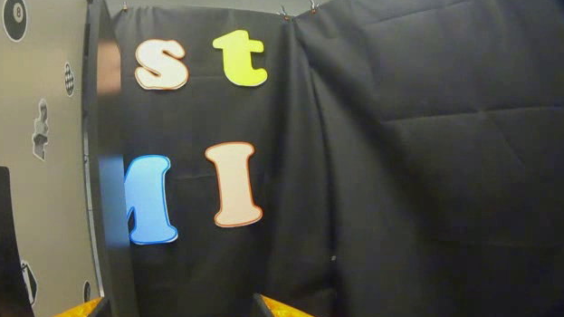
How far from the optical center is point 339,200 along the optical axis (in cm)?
92.8

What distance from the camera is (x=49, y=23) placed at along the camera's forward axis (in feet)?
0.65

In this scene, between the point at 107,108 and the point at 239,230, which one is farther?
the point at 239,230

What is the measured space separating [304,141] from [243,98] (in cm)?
26.3

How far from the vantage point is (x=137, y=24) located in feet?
2.75

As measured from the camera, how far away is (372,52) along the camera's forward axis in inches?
34.60

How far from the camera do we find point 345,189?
0.92m

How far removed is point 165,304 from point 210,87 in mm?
815

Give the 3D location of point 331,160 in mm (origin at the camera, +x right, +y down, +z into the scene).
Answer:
(167, 6, 956)

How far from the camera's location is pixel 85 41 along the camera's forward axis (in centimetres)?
32.5

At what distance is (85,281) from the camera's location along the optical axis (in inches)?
10.13

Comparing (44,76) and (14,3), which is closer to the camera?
(14,3)

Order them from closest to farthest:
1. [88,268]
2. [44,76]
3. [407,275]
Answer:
[44,76] → [88,268] → [407,275]

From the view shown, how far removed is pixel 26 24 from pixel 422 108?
2.925ft

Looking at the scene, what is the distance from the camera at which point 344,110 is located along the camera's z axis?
0.95 m

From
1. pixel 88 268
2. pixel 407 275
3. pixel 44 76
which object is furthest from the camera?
pixel 407 275

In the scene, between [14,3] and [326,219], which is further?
[326,219]

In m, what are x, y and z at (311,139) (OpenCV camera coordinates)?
(0.104, -0.074, 0.987)

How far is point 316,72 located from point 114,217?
2.870 feet

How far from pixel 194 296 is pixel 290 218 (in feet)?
1.39

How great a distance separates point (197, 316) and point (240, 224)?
0.38m

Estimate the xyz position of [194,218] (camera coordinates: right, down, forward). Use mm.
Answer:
(-258, 205, 821)

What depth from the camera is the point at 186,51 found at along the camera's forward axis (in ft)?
2.99
